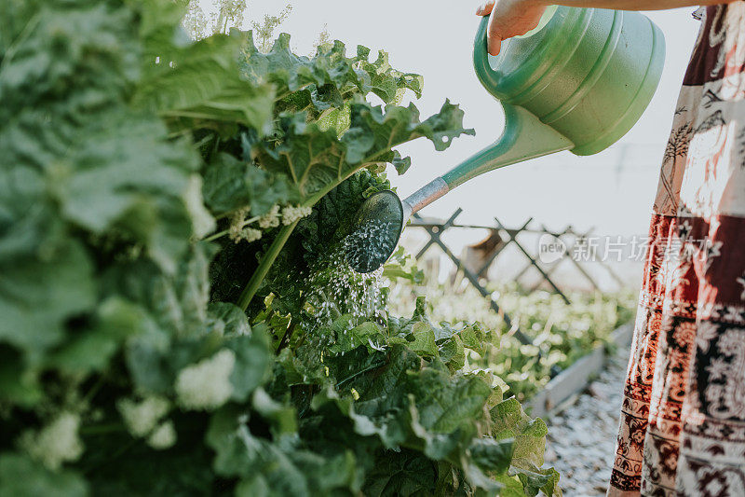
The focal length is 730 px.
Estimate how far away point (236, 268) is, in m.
1.153
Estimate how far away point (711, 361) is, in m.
1.042
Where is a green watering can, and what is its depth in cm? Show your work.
Location: (538, 107)
Edge pixels: (345, 250), (653, 23)
Span in the image = √((653 − 345)² + (250 − 23)²) = 383 px
True span ≈ 66.4 cm
Depth = focal length × true span / span in the image = 730 × 66.4 / 383 = 126.6 cm
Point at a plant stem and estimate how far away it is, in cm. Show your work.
Location: (264, 266)
Edge pixels: (239, 307), (298, 219)
Span in the image = √((298 − 239)² + (307 − 219)²) = 106 px
True span ≈ 15.7 cm
Depth = focal length × true span / span in the image = 730 × 15.7 / 106 = 108.1 cm
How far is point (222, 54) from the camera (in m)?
0.909
